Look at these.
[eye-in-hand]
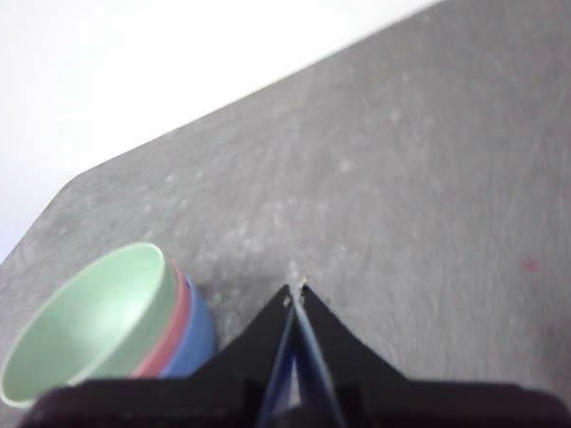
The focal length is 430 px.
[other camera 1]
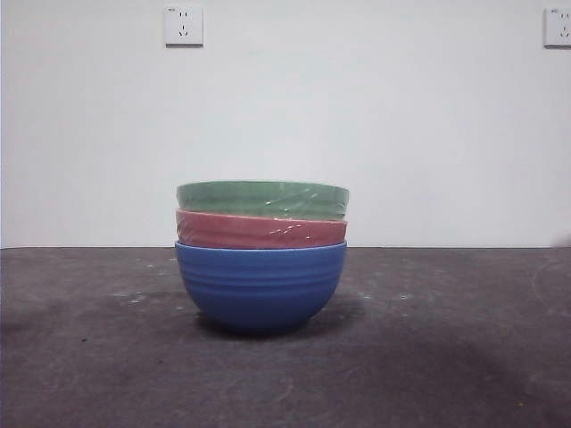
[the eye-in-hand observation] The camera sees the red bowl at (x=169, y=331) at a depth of three hundred twenty millimetres.
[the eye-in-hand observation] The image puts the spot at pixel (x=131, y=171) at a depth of eight hundred eighty-eight millimetres.
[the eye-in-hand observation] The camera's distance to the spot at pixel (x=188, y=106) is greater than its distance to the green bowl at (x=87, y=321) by four hundred eighty millimetres.
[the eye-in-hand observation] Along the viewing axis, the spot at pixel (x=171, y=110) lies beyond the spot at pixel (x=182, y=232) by three hundred eleven millimetres.
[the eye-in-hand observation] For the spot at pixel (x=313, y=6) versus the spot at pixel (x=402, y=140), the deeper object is the spot at pixel (x=313, y=6).
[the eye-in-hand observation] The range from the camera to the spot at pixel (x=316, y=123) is six hundred fifteen millimetres.
